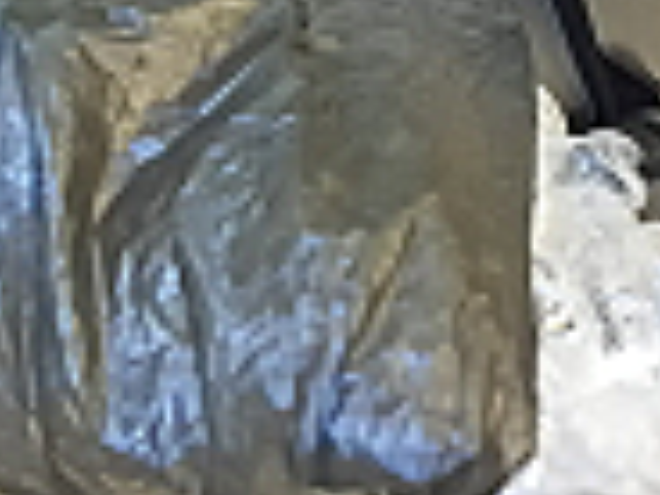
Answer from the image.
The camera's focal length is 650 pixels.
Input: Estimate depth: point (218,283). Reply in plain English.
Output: Measured from the camera, point (218,283) is 5.1in away.
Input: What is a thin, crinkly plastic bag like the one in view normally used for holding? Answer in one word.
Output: Trash
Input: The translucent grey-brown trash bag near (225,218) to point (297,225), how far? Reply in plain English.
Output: distance from the translucent grey-brown trash bag near (225,218) to point (297,225) is roughly 0.6in
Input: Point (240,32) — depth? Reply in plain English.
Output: Point (240,32) is at a depth of 5.6in.
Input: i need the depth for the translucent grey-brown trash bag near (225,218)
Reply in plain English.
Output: Seen from the camera, the translucent grey-brown trash bag near (225,218) lies at a depth of 5.1in.
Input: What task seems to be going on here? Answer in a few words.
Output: Handling a plastic bag
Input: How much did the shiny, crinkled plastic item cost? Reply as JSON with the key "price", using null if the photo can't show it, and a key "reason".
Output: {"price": null, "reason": "The photo can't show what it cost."}
